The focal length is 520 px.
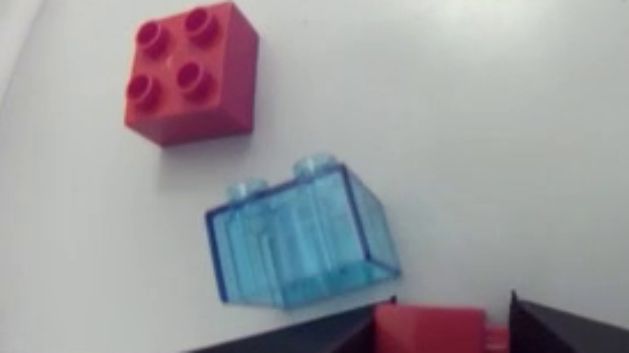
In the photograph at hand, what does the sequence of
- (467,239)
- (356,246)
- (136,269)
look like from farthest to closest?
(136,269) > (467,239) > (356,246)

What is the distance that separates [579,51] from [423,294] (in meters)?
0.07

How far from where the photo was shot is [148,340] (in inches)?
5.43

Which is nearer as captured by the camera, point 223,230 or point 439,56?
point 223,230

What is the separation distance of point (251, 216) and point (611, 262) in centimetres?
8.0

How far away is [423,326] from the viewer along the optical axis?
3.50 inches

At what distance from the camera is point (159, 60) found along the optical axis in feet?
0.45

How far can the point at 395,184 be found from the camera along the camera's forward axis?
12.6 centimetres

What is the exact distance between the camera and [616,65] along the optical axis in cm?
11.4

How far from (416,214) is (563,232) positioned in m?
0.04

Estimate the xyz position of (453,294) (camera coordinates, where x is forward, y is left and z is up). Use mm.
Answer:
(114, -31, -27)

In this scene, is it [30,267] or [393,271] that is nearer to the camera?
[393,271]

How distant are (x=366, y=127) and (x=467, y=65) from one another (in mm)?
31

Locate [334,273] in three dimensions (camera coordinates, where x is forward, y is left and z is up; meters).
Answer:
(0.097, -0.003, -0.018)

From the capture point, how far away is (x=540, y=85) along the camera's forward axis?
12.0 cm

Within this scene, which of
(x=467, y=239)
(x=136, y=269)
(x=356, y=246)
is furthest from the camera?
(x=136, y=269)

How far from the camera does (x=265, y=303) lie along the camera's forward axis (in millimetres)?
101

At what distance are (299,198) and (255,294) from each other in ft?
0.07

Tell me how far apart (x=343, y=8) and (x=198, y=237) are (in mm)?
76

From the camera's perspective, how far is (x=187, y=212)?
0.471ft

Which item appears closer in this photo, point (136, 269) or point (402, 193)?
point (402, 193)

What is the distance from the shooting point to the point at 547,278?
0.354 ft

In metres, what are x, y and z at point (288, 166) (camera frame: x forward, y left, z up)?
(0.136, 0.007, 0.003)
